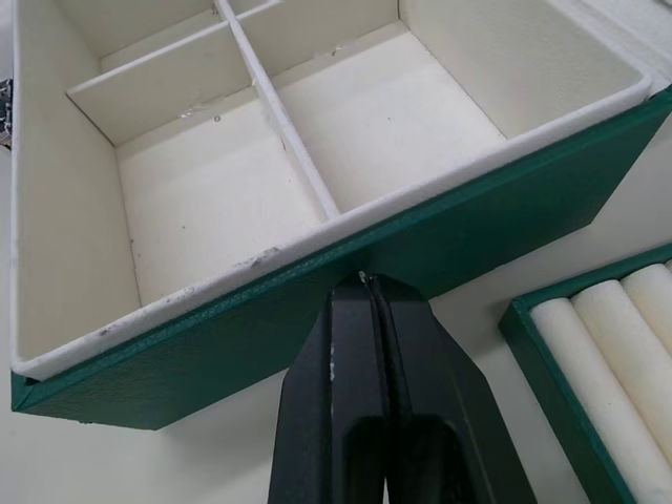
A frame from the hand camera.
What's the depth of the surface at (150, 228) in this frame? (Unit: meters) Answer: around 0.174m
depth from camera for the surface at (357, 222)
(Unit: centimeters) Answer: around 8.8cm
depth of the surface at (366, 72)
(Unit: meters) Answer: around 0.187m
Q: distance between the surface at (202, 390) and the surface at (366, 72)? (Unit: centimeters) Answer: around 14.9cm
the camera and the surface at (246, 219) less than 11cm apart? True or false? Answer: false
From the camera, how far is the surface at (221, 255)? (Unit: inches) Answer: around 6.3in
